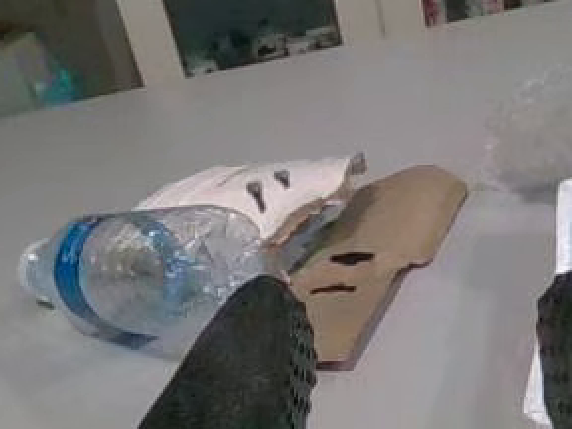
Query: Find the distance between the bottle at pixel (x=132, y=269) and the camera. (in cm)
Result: 33.3
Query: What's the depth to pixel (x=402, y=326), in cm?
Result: 30.9
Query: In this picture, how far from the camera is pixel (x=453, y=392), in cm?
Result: 26.1
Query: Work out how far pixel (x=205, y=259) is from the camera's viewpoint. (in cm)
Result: 31.9
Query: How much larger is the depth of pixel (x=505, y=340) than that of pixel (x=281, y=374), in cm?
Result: 19.9
